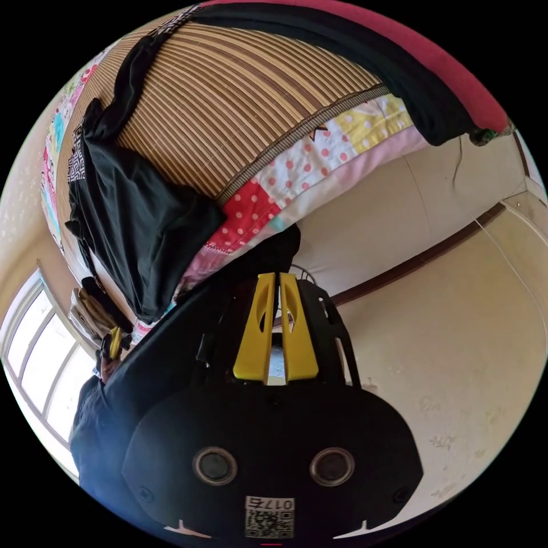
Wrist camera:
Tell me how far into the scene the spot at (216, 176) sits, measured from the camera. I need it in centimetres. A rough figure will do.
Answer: Looking through the camera, the spot at (216, 176) is about 20 centimetres away.
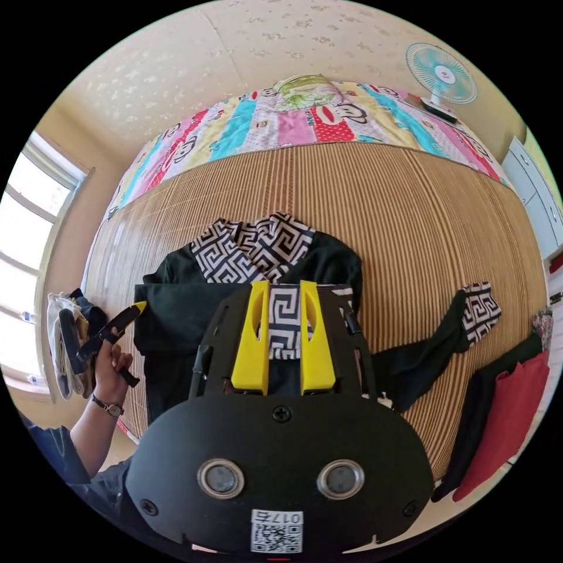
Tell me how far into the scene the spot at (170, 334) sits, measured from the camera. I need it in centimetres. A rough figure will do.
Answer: Looking through the camera, the spot at (170, 334) is about 29 centimetres away.
